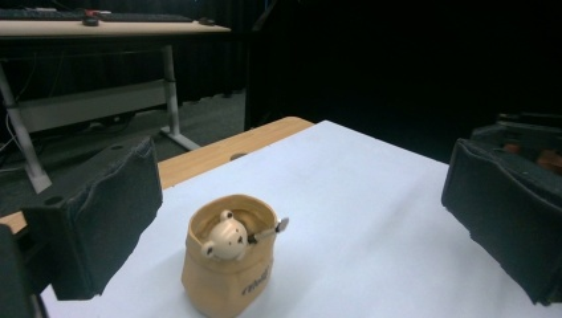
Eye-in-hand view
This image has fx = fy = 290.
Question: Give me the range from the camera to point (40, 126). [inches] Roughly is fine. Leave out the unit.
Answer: 56

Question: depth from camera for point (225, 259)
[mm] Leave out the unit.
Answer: 202

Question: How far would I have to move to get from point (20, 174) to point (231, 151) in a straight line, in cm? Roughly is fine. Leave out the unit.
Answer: 156

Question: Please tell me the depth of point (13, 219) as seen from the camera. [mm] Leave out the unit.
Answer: 356

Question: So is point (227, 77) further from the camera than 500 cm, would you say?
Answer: No

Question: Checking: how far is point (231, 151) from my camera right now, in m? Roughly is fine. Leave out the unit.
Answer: 0.55

